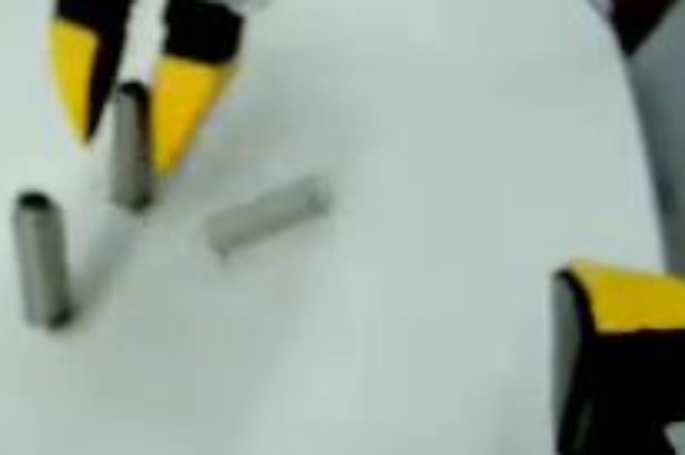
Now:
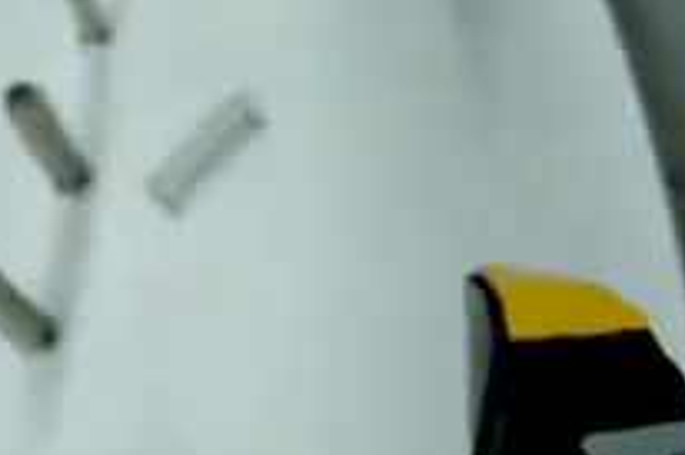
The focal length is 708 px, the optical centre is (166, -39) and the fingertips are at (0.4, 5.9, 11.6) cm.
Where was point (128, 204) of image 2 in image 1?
[180, 237]
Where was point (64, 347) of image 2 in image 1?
[81, 331]
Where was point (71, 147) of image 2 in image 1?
[148, 166]
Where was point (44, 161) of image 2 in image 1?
[119, 169]
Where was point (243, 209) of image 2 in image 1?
[294, 274]
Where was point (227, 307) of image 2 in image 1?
[252, 347]
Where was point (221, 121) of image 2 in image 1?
[288, 196]
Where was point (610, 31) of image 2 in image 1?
[647, 195]
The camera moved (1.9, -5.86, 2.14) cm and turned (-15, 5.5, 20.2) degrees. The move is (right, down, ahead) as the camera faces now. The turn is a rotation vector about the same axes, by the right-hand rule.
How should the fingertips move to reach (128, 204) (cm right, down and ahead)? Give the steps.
In image 1: (180, 237)
Lens distortion: large, but it has little effect on this depth
Without the rotation = (180, 237) rotated by (15, -5.5, -20.2) degrees = (172, 34)
Shift in y = 34 − 204 = -170 px
Pixels from centre = 34 − (-39) = 73 px
Depth = (focal length × move down − pixels from centre × move ahead) / shift = (708 × (-5.86) − 73 × 2.14) / (-170) = (-4148.88 − 156.22) / (-170) = -4305.1 / (-170) = 25.3 cm
Right of the camera ≈ -1.4 cm
Down from the camera ≈ 9.1 cm
From the fingertips = (right, down, depth) − fingertips = (-1.4, 9.1, 25.3) − (0.4, 5.9, 11.6) = (-1.8, 3.2, 13.7) cm
Between the fingers? no
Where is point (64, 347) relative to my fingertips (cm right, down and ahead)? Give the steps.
In image 1: (81, 331)
Lens distortion: large, but it has little effect on this depth
Without the rotation = (81, 331) rotated by (15, -5.5, -20.2) degrees = (115, 141)
Shift in y = 141 − 347 = -206 px
Pixels from centre = 141 − (-39) = 180 px
Depth = (focal length × move down − pixels from centre × move ahead) / shift = (708 × (-5.86) − 180 × 2.14) / (-206) = (-4148.88 − 385.2) / (-206) = -4534.08 / (-206) = 22.0 cm
Right of the camera ≈ -3.6 cm
Down from the camera ≈ 13.5 cm
From the fingertips = (right, down, depth) − fingertips = (-3.6, 13.5, 22.0) − (0.4, 5.9, 11.6) = (-4.0, 7.6, 10.4) cm
Between the fingers? no
